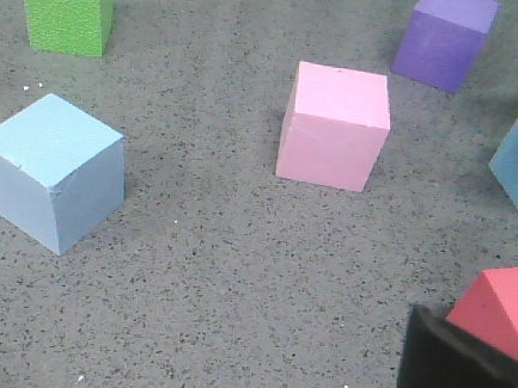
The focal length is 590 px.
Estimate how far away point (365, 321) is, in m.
0.347
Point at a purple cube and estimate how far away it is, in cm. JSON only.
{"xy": [451, 20], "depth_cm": 47.0}
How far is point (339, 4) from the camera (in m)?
0.594
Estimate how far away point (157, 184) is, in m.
0.406
